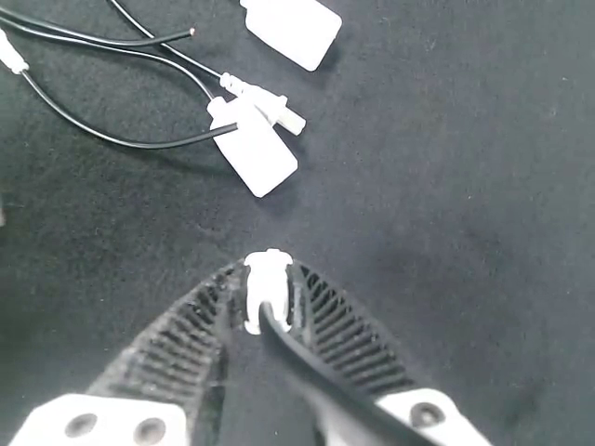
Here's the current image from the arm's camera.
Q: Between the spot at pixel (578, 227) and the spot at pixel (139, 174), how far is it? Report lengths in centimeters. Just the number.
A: 28.6
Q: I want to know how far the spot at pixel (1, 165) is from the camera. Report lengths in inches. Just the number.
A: 8.5
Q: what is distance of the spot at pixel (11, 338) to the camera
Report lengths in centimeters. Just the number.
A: 21.4
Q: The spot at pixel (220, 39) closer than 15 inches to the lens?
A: yes
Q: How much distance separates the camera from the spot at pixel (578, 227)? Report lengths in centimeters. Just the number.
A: 29.0
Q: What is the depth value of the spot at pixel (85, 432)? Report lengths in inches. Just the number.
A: 2.8
